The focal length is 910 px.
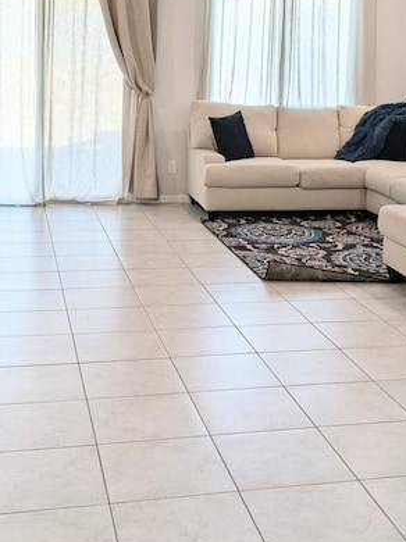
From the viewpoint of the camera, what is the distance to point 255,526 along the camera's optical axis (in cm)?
282

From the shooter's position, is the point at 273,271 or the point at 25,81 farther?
the point at 25,81

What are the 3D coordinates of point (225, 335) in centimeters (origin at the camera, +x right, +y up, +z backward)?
(12, -31, -459)

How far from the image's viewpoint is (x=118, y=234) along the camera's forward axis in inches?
275

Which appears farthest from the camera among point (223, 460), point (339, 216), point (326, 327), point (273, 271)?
point (339, 216)

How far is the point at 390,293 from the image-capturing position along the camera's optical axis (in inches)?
212

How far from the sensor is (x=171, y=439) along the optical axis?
3.41 m

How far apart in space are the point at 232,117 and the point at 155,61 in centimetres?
90

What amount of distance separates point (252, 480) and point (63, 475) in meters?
0.62

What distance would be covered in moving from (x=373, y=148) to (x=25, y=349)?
4446mm

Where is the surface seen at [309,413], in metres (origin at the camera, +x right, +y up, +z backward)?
(0.42, -0.55, -3.65)

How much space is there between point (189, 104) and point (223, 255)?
7.87 ft

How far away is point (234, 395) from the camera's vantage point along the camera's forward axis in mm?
3842

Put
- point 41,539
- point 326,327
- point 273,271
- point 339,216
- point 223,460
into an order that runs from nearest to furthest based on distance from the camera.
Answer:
1. point 41,539
2. point 223,460
3. point 326,327
4. point 273,271
5. point 339,216

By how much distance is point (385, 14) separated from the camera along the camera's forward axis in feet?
27.9

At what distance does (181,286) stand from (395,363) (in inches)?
65.4

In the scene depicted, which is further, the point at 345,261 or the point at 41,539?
the point at 345,261

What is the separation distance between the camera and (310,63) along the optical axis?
8.37 metres

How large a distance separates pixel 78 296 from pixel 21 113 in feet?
10.5

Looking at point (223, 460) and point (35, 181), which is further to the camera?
point (35, 181)

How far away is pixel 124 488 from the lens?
9.98 feet

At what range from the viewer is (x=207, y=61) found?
26.9ft

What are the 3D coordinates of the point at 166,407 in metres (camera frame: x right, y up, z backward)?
(-0.14, -0.53, -3.69)
